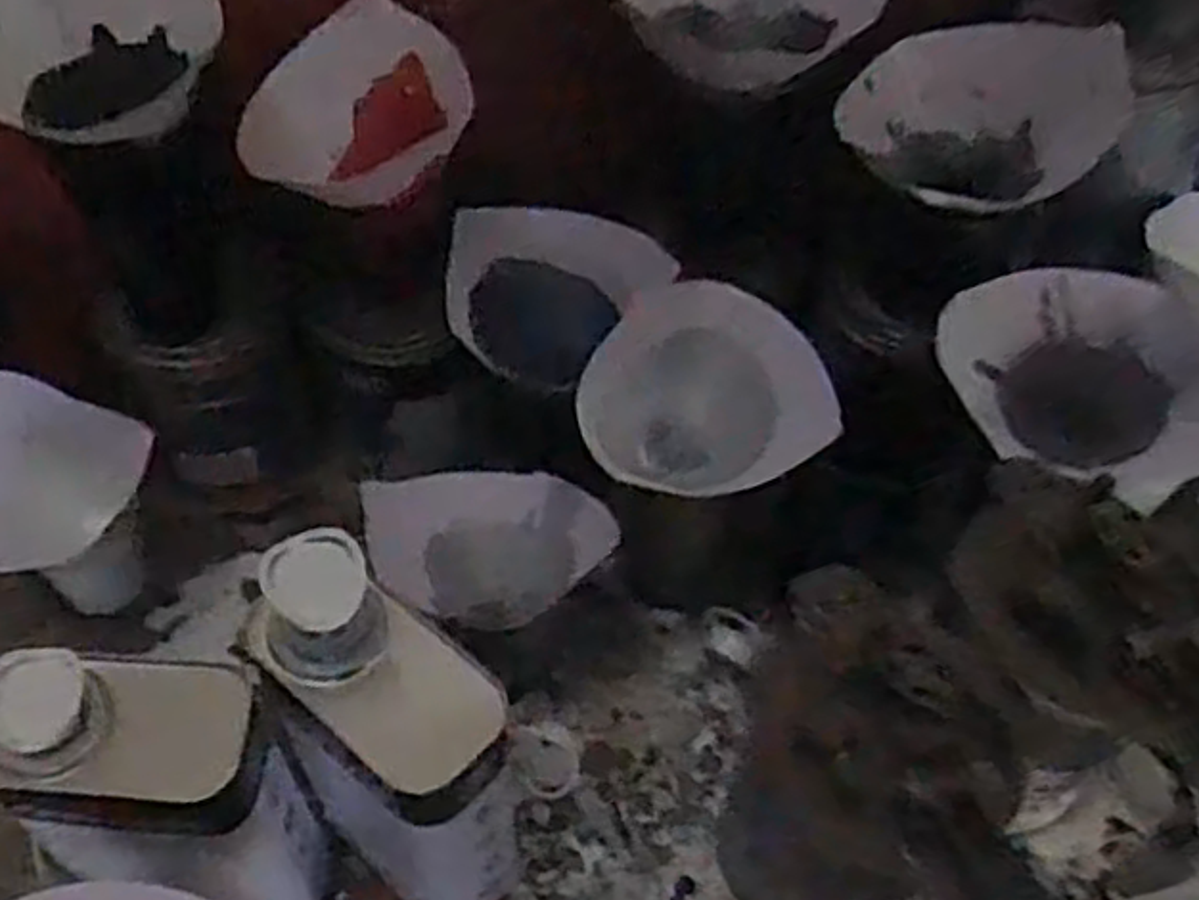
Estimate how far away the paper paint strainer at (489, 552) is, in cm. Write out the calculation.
Endpoints: (364, 540), (620, 540)
True size ≈ 13.4 cm
Size in the image = 620 - 364 = 256 px
Focal length ≈ 1210 px
Depth = focal length · true size / size in the image = 1210 · 13.4 / 256 = 63.3 cm
